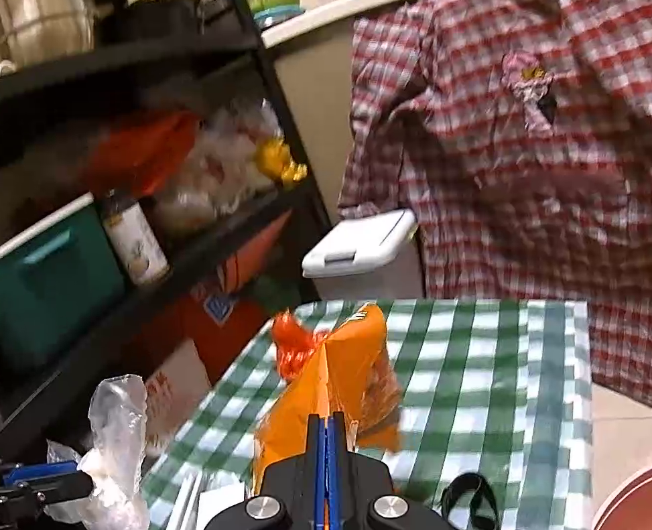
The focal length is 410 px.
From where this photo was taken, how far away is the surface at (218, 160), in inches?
34.3

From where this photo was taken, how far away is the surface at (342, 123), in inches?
34.4

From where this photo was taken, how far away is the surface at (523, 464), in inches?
11.3

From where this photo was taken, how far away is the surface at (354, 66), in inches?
31.1

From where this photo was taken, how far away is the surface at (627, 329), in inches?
23.3

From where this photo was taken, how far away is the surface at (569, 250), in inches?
25.9

